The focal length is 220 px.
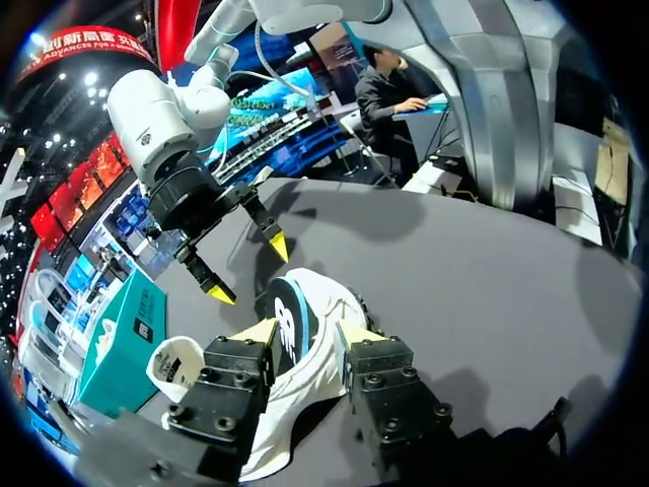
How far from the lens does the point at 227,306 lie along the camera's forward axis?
38.4 centimetres

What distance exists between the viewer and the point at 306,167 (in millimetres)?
2550

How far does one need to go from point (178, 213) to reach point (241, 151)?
2319 mm

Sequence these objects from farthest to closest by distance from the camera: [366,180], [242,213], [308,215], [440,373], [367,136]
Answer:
1. [366,180]
2. [367,136]
3. [242,213]
4. [308,215]
5. [440,373]

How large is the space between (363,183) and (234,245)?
5.909ft

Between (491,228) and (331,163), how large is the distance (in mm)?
2962

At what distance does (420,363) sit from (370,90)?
1.406 m

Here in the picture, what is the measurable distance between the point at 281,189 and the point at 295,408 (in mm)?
690

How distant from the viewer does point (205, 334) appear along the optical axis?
13.84 inches

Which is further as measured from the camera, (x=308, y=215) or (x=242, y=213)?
(x=242, y=213)

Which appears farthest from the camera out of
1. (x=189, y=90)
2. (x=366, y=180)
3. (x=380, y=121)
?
(x=366, y=180)

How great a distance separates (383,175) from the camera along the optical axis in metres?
2.016

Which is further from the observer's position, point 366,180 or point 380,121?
point 366,180

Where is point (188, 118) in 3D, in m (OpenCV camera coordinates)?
(-0.203, -0.195, 0.250)

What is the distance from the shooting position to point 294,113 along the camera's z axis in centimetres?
221.2

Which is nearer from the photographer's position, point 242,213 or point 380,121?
point 242,213

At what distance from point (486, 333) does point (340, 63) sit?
18.324 feet

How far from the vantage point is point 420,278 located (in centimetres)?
24.6

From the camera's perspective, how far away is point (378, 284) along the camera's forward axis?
272 millimetres

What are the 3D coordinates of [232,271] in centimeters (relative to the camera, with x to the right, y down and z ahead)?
(-19.8, 6.7, 47.3)

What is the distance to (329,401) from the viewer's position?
18.4cm

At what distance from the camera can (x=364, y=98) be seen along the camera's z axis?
1.114 meters

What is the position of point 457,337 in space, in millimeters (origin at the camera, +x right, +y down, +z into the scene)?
(144, 97, 170)
